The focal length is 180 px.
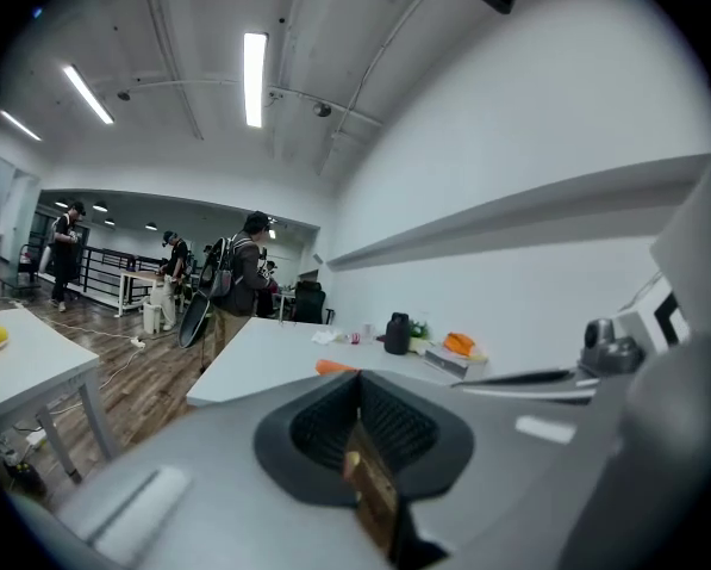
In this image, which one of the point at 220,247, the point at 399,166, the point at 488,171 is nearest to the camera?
the point at 488,171

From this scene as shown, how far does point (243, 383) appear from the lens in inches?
16.04

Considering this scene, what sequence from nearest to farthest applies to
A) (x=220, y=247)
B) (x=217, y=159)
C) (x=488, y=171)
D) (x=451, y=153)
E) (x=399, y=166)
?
(x=488, y=171) < (x=451, y=153) < (x=220, y=247) < (x=399, y=166) < (x=217, y=159)

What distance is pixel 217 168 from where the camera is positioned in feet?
7.44

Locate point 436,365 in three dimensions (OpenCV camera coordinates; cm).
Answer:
(35.6, 35.5, 72.1)

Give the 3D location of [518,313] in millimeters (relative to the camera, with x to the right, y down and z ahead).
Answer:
(653, 115, 577)

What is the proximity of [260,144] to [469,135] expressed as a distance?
10.737 ft

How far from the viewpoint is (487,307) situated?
0.71 metres

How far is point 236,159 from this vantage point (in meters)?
2.38

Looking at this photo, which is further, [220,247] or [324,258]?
[324,258]

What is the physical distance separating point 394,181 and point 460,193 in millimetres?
723

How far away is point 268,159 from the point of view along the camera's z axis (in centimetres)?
261.2

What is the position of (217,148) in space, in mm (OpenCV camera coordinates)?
(-2411, -2384, 2209)

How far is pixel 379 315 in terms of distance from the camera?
1.52 metres

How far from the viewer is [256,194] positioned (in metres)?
2.59

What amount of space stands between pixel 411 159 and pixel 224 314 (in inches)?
73.81

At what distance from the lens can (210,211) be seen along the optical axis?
3.34 meters

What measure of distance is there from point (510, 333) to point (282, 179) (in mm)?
3528

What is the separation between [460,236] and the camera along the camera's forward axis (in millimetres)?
907

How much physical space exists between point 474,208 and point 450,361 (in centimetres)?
67.3

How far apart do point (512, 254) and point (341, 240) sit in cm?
198.3

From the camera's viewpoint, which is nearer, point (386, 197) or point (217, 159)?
point (386, 197)
